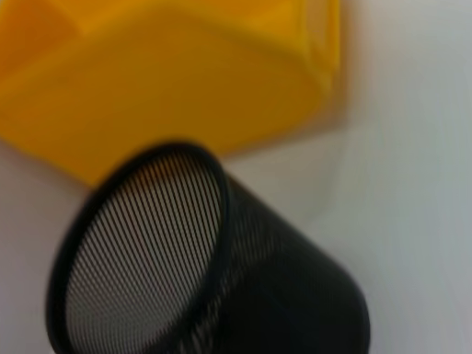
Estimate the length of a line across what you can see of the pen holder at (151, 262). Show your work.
True span ≈ 10.0 cm
Edges: (60, 248), (318, 248)
Apparent span = 318 - 60 = 258 px
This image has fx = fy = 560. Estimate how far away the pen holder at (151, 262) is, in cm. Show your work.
Distance = focal length × true span / apparent span = 560 × 10.0 / 258 = 21.7 cm
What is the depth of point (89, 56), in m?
0.274
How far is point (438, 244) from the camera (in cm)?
23.8
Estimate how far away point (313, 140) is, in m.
0.314
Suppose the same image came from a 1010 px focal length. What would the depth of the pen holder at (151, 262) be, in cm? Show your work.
Distance = focal length × true span / apparent span = 1010 × 10.0 / 258 = 39.1 cm
